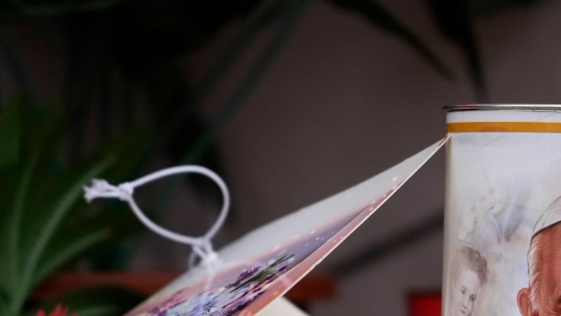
How far apart are the white string loop at pixel (192, 242) and the spot at pixel (473, 192) in real space, point to point? Answer in cm.

13.7 centimetres.

Tell me the distance between the camera and the white string loop at pixel (192, 242). Answer in cm.

66.4 centimetres.

Which is nearer to us in this shot, the spot at pixel (65, 198) or the spot at pixel (473, 192)?

The spot at pixel (473, 192).

What depth does the camera see the spot at pixel (45, 220) at? Answer in cm.

75.8 centimetres.

How far from the camera would you say the spot at pixel (515, 225) is? Answer in cm.

54.3 centimetres.

how far away is the spot at pixel (45, 220) from the spot at pixel (515, 225)
Answer in cm.

25.6 centimetres.

